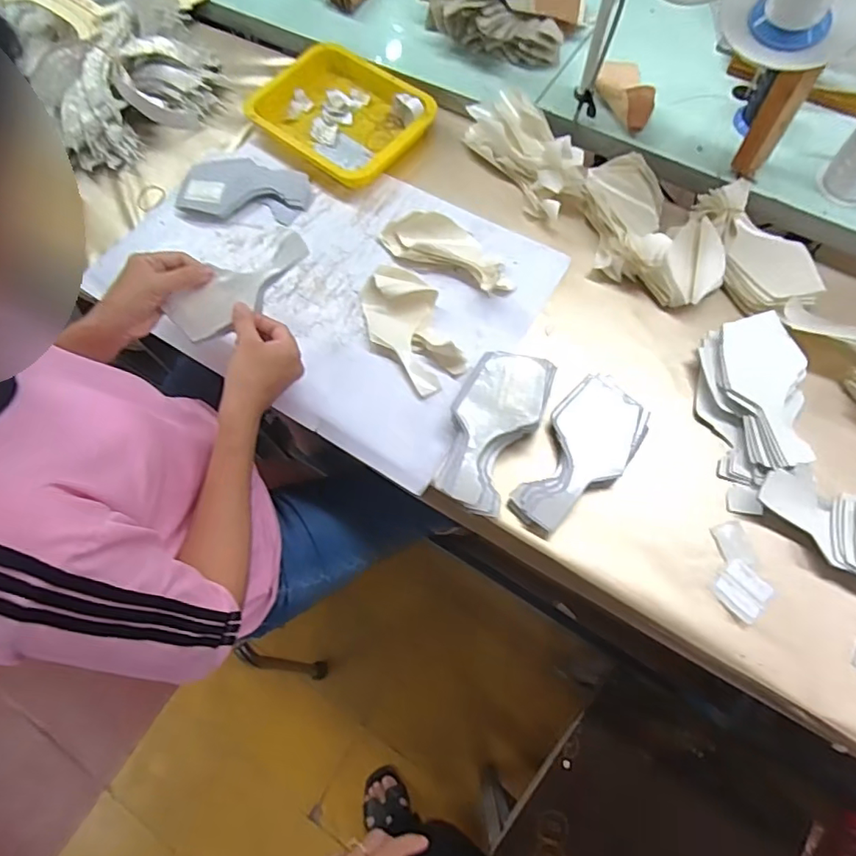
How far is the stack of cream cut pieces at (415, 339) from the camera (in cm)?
70.6
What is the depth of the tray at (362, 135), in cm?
85.1
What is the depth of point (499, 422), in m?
0.612
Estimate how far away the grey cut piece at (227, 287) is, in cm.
66.4
